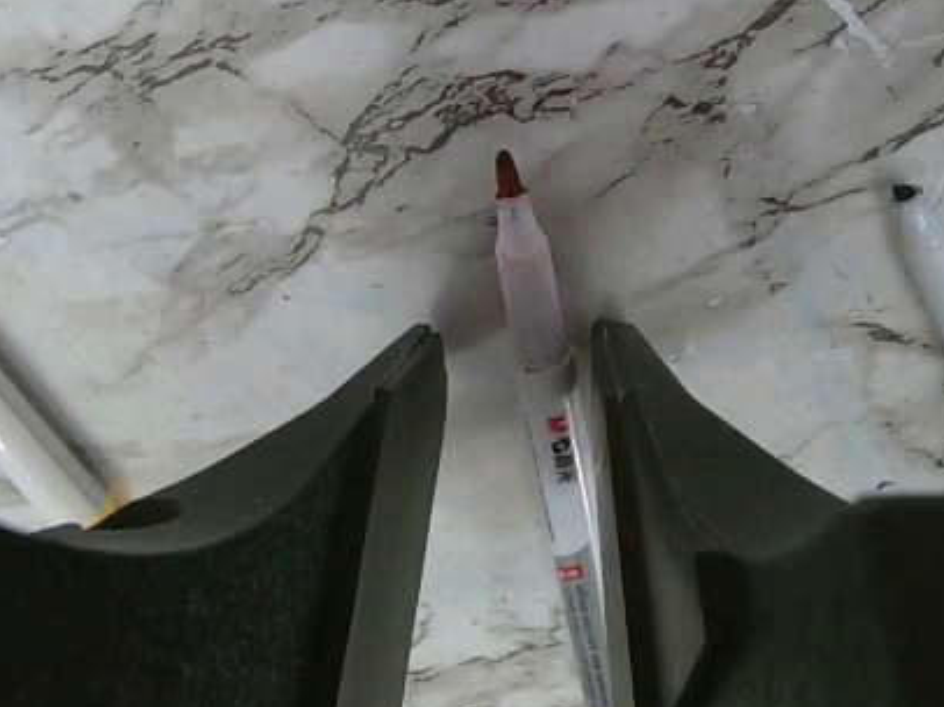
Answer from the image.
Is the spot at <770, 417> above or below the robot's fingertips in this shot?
Below

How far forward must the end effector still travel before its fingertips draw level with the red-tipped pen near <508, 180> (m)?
0.011

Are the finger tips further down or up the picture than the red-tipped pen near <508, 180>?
Down

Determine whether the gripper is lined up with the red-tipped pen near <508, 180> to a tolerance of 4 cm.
Yes

